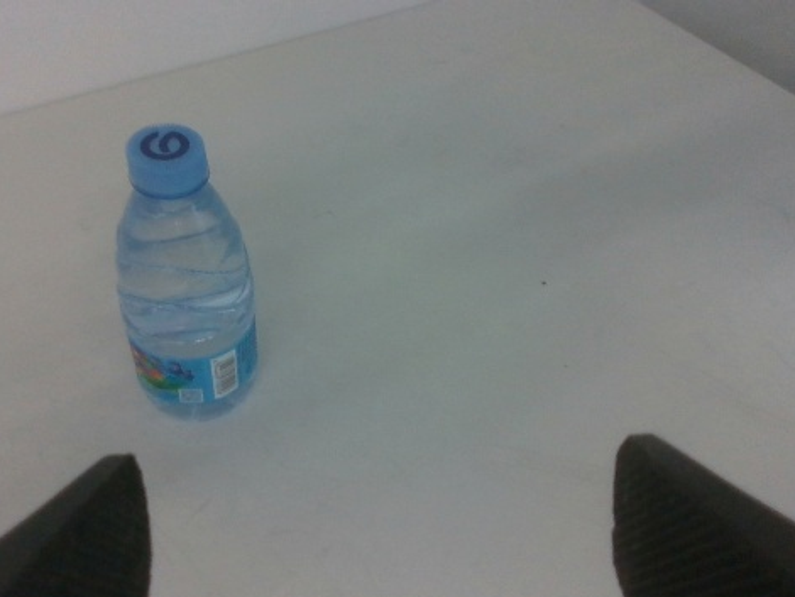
Operator: In top-left-origin pixel coordinates, would checking whether the y of the bottle located at (x=181, y=252) exceeds the y of the blue cap located at (x=166, y=149) return true?
Robot: yes
Operator: Would the centre of the photo get closer to the blue cap located at (x=166, y=149) if the blue cap located at (x=166, y=149) were nudged slightly rightward?
Robot: yes
Operator: To photograph it on a seamless paper sweep, which of the blue cap located at (x=166, y=149) or the bottle located at (x=181, y=252) would need the shorter sheet?
Robot: the blue cap
Operator: Suppose the image is rotated 180 degrees. Which of the blue cap located at (x=166, y=149) or the bottle located at (x=181, y=252) would end up nearer the bottom edge?
Robot: the blue cap
